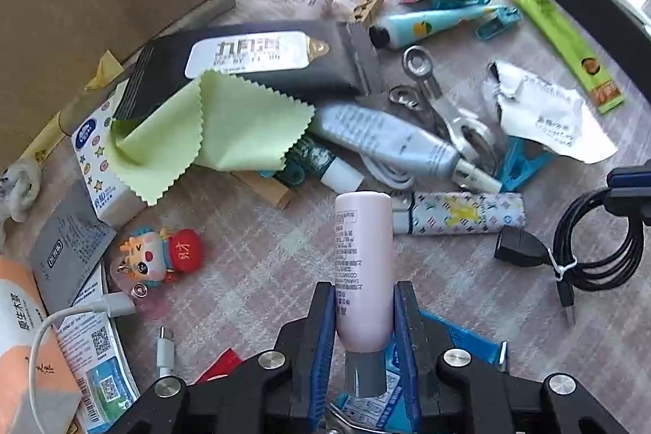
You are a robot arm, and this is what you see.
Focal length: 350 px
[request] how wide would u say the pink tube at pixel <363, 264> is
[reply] I'd say 1.9 centimeters.
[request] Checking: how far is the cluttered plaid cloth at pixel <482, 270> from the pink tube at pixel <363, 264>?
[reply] Roughly 9.6 centimeters in a straight line.
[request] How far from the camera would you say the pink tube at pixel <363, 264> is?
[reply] About 11.1 centimeters from the camera.
